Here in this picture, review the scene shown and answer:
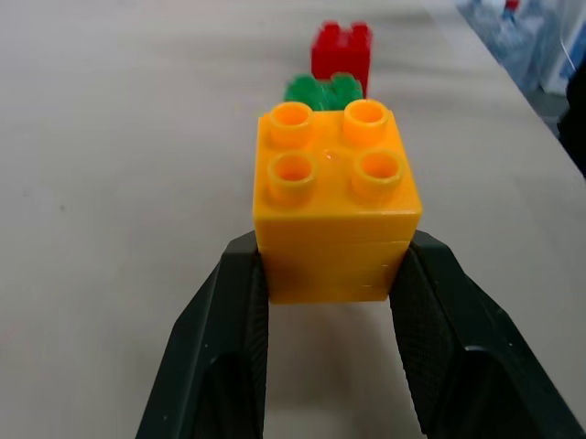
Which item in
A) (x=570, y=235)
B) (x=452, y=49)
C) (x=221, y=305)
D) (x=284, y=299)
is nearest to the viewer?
(x=221, y=305)

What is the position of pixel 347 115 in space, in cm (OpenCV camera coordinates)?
(1.2, -2.3, 8.0)

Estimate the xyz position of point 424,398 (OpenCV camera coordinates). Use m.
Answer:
(0.026, 0.036, 0.072)

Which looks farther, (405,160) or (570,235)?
(570,235)

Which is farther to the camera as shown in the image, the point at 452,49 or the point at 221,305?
the point at 452,49

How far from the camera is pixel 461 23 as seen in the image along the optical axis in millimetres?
325

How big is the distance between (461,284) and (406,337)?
0.067ft

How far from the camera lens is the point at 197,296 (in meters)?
0.07

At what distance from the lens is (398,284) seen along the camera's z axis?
8.5 cm

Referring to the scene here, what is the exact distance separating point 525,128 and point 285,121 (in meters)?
0.17

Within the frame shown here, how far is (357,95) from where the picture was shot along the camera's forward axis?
0.495 ft

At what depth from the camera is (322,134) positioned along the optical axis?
3.28 inches

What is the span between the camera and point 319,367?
0.09 metres

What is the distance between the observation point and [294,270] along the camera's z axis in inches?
3.31

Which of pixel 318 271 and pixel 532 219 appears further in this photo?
pixel 532 219

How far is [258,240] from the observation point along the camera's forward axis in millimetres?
77

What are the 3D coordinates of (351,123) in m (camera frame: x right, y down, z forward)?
(0.013, -0.021, 0.079)

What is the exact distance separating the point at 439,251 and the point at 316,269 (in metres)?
0.03

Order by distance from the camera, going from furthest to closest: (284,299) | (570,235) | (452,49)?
(452,49), (570,235), (284,299)

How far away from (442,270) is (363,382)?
36mm

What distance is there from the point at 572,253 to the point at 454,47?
0.21 metres

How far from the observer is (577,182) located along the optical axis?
0.515ft

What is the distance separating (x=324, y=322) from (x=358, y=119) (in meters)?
0.05
